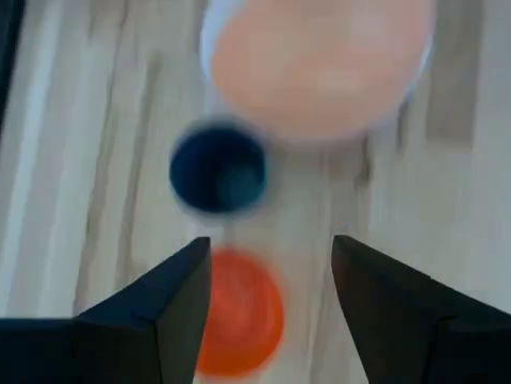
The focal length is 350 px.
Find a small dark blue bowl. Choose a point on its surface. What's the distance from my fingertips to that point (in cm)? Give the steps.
Where the fingertips would meet: pixel (267, 256), depth ≈ 11.0 cm
Small dark blue bowl: pixel (218, 169), depth ≈ 32.9 cm
Forward = object depth - fingertip depth = 32.9 - 11.0 = 21.9 cm
Right of the fingertips ≈ -2.6 cm
Down from the fingertips ≈ -4.5 cm
Distance = √(forward² + right² + down²) = √(21.9² + (-2.6)² + (-4.5)²) = 22.5 cm
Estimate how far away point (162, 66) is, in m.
0.397
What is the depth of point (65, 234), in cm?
39.9
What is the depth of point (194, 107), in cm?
38.5
